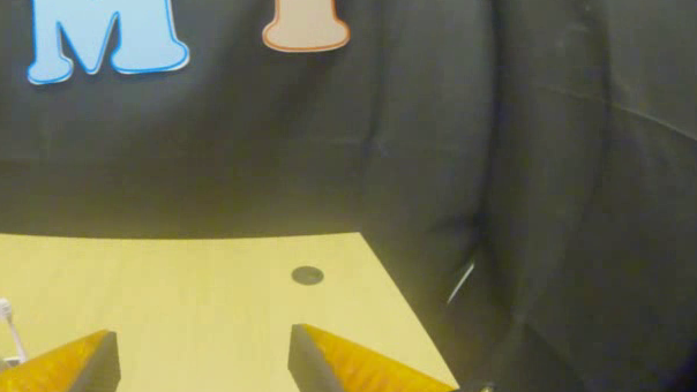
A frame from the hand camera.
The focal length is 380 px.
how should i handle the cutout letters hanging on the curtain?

gently, by the edges

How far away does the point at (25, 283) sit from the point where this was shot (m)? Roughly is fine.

0.42

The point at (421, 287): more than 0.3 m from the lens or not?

yes

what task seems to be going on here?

the gripper is hovering over a mostly bare table, but the exact task isn't clear.

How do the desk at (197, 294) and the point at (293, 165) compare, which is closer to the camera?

desk at (197, 294)

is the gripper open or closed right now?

it's open, with a wide gap between its two fingers.

